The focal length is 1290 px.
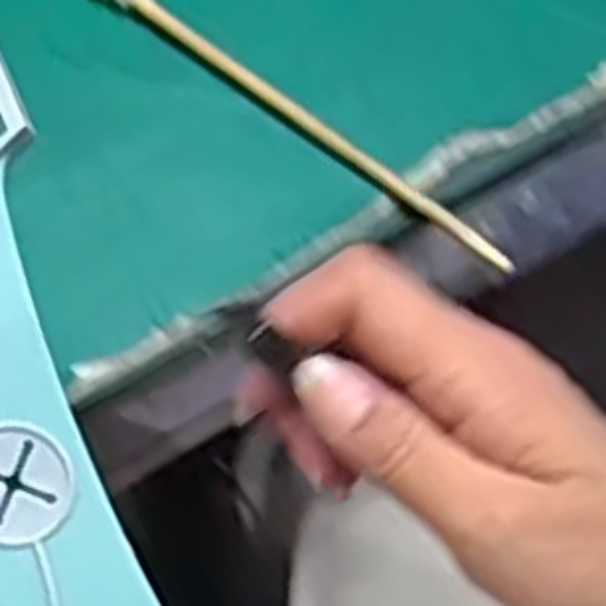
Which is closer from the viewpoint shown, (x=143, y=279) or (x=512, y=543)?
(x=512, y=543)

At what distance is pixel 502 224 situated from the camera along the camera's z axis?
2.325 feet

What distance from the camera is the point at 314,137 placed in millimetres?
484

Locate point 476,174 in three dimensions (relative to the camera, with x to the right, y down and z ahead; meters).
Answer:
(0.066, -0.048, 0.503)

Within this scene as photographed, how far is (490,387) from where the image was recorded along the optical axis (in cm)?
31.2

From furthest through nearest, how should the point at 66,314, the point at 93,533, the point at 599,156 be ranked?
the point at 599,156
the point at 66,314
the point at 93,533

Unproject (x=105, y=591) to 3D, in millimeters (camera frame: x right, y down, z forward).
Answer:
(-46, 67, 297)

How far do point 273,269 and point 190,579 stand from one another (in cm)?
30.0

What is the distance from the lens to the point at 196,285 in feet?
1.51

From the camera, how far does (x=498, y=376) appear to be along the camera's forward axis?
0.31m

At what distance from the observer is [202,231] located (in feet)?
1.54

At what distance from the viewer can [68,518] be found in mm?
298

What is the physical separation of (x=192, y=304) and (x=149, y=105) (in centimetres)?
8.0

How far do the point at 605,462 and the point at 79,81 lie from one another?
25.7 centimetres

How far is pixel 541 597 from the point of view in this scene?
1.013 feet

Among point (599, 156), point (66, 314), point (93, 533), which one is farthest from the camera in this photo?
point (599, 156)

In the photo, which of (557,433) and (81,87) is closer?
(557,433)

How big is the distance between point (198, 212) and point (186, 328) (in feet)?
0.15

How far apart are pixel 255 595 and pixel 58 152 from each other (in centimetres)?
34.1

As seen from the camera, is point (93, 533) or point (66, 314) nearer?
point (93, 533)

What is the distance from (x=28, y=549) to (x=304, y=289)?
90 millimetres

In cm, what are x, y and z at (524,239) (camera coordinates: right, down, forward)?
(11.9, -3.3, 71.3)

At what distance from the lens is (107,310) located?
1.462ft
